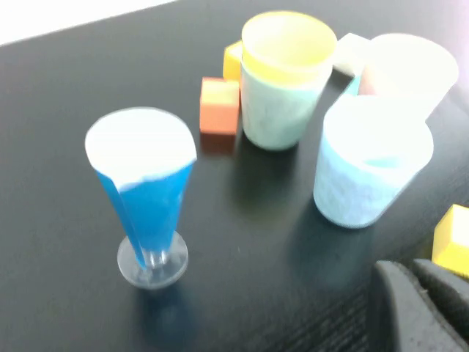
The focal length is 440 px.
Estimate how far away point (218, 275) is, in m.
0.348
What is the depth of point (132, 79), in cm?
51.2
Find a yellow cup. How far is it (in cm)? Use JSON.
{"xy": [289, 47], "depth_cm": 40.9}
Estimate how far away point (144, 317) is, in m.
0.319
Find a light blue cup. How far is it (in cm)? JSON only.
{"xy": [141, 148], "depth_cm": 25.2}
